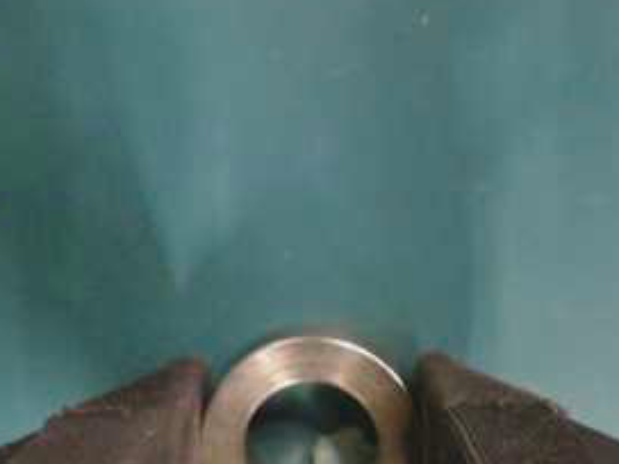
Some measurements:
[request] From this vantage point, how far off is the spot at pixel x=180, y=217?
(1) 15.2 centimeters
(2) 28.6 centimeters
[reply] 1
[request] Give me the direct distance from the spot at pixel x=369, y=426 to the washer seen at x=310, y=442. Measure in centimeters.
[reply] 0.7 centimeters
[request] What is the depth value of the washer seen at x=310, y=442?
(1) 8.9 centimeters
(2) 16.7 centimeters
[reply] 2
[request] Taking depth into account, what's the distance between the spot at pixel x=180, y=217 and the spot at pixel x=32, y=317? Measure in centimeters.
[reply] 1.9 centimeters
[request] From this vantage point, how far off is the spot at pixel x=32, y=317?
(1) 8.8 centimeters
(2) 5.0 centimeters
(3) 15.3 centimeters
[reply] 3
[request] Estimate depth: the spot at pixel x=369, y=426.
(1) 8.8 centimeters
(2) 16.7 centimeters
(3) 31.7 centimeters
[reply] 2
[request] Camera distance of the spot at pixel x=458, y=319?
(1) 27.6 centimeters
(2) 8.5 centimeters
(3) 4.7 centimeters
(4) 15.3 centimeters
[reply] 4
[request] For this image, determine the depth of the spot at pixel x=570, y=80.
(1) 9.9 centimeters
(2) 14.9 centimeters
[reply] 2
